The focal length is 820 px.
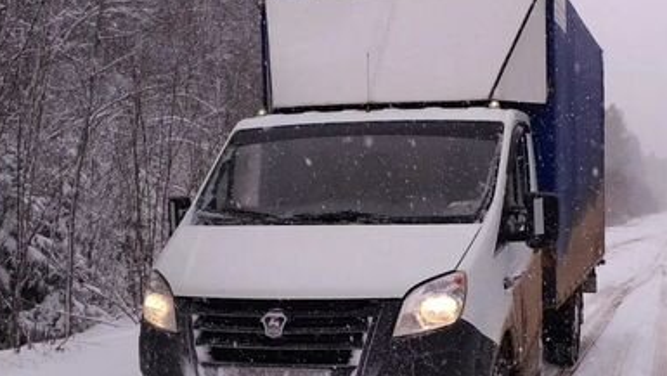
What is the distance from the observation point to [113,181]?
17.7 metres

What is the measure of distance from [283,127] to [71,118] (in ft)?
34.5

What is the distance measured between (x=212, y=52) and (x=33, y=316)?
6295mm

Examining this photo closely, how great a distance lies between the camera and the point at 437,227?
16.2 ft

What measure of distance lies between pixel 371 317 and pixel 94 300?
12433mm

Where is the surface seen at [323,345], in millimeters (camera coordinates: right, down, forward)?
(-54, 860, 4479)

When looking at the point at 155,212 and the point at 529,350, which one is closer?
the point at 529,350

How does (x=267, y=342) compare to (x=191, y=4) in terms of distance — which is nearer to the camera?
(x=267, y=342)

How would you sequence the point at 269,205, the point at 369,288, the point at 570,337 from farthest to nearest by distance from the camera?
the point at 570,337 > the point at 269,205 > the point at 369,288

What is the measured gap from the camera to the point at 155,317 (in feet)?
16.1

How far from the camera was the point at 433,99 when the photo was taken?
21.3 ft

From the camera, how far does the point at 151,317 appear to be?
4.94 metres

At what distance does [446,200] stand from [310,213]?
0.88 meters

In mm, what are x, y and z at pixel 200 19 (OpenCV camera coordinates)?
(-2741, -3498, 17851)

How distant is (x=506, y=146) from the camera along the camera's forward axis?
5621mm

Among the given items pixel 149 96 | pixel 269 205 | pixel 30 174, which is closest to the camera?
pixel 269 205

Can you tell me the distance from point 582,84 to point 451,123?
3.38 meters

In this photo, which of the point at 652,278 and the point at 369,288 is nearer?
the point at 369,288

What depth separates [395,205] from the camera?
5343 mm

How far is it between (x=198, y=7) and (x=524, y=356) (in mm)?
15025

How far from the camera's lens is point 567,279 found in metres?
7.38

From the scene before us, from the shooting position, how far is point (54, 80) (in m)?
15.0

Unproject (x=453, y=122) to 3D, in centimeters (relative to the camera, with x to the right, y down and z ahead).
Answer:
(86, -47, 584)
